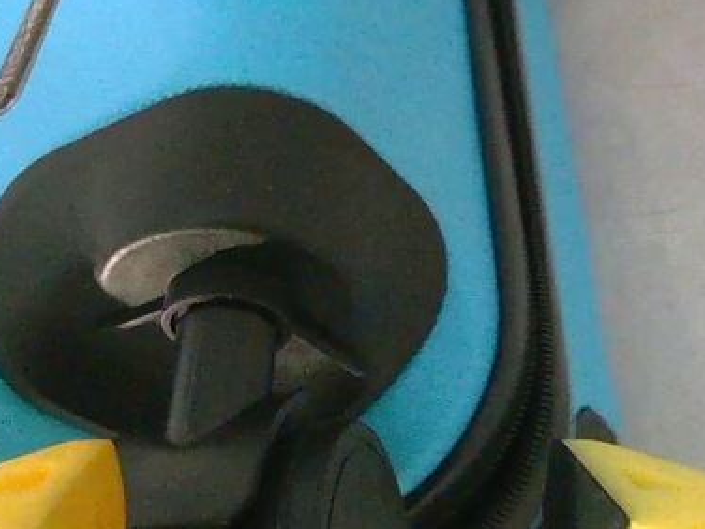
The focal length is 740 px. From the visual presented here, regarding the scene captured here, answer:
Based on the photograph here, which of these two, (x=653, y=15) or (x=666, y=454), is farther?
(x=653, y=15)

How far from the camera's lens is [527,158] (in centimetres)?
20.7

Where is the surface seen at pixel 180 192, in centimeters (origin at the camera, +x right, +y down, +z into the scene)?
(-2.9, -1.2, 12.3)

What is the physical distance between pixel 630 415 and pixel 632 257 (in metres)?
0.064

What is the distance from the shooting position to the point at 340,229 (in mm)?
130

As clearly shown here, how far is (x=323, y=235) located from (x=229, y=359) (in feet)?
0.088

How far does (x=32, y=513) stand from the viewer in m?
0.073

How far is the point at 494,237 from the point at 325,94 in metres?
0.064

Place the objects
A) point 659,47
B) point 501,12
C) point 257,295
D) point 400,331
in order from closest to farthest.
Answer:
point 257,295, point 400,331, point 501,12, point 659,47

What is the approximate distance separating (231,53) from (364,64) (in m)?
0.031

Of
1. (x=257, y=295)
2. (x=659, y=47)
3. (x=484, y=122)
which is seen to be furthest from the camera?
(x=659, y=47)

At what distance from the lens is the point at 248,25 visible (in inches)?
5.53

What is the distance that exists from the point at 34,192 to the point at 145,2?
0.162 feet

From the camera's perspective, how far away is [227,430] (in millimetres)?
107

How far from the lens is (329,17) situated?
0.151m

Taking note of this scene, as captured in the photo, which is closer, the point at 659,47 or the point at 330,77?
the point at 330,77

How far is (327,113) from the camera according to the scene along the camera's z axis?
5.24 inches

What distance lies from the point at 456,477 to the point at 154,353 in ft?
0.221

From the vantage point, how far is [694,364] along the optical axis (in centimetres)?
27.5

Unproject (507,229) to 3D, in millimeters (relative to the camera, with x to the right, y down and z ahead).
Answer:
(38, -9, 182)

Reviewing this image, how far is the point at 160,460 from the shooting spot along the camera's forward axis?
0.344 feet

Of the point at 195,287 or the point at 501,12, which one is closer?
the point at 195,287

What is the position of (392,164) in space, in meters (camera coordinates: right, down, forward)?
(0.008, -0.020, 0.145)
